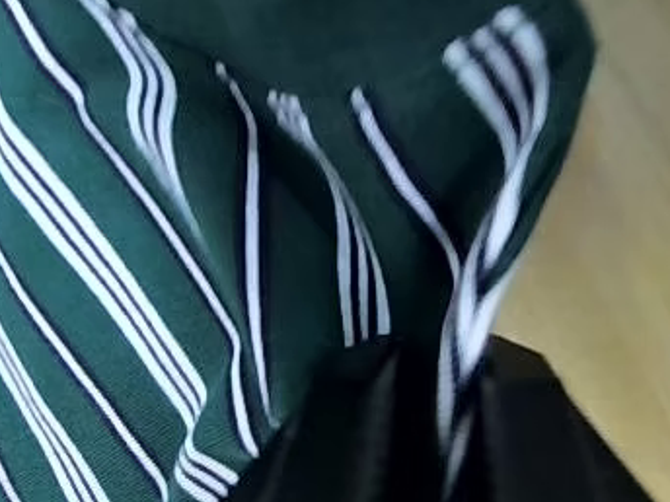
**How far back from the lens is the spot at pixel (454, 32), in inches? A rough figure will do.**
~4 inches

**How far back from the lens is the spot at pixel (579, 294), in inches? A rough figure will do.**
~4 inches

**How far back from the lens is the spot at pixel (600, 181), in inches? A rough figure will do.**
~4 inches

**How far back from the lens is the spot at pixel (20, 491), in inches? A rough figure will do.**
~6 inches

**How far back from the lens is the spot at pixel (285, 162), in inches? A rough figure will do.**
~4 inches

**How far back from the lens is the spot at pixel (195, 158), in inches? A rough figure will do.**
~5 inches

